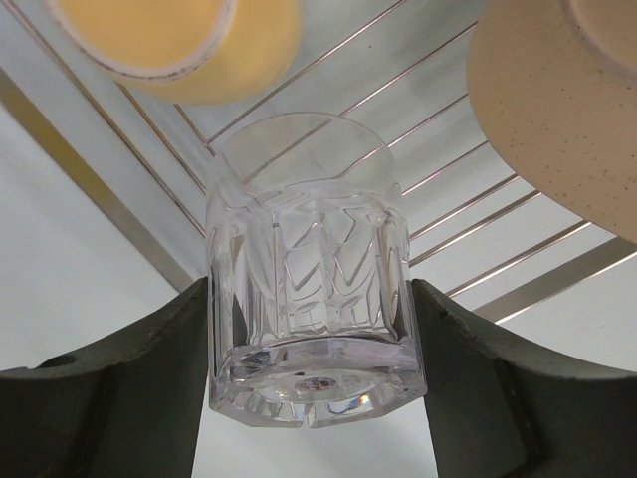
Prompt: What's the 3D distance the mug near x=179, y=39 to the beige patterned plate near x=567, y=109?
Options: 84 millimeters | 57 millimeters | 187 millimeters | 126 millimeters
Response: 126 millimeters

Prompt: Is the beige patterned plate near x=567, y=109 more distant from the camera than 100 millimeters?
Options: Yes | No
Response: Yes

Prompt: depth check: the mug near x=179, y=39 vs pixel x=506, y=52, which is farther
Options: the mug near x=179, y=39 | pixel x=506, y=52
Response: pixel x=506, y=52

Prompt: Pixel x=531, y=434 from pixel x=360, y=252, distance?
Options: 33 millimeters | 18 millimeters | 60 millimeters
Response: 60 millimeters

Prompt: Looking at this photo, is pixel x=200, y=18 or pixel x=564, y=260 farther from where the picture was taken?
Options: pixel x=564, y=260 | pixel x=200, y=18
Response: pixel x=564, y=260

Prompt: How far is pixel x=506, y=52 to pixel x=304, y=160?
Options: 47 millimeters | 98 millimeters | 22 millimeters
Response: 98 millimeters

Prompt: Need to know how much deeper pixel x=304, y=160 is than pixel x=531, y=434.
Options: 85 millimeters | 51 millimeters | 30 millimeters | 143 millimeters
Response: 51 millimeters

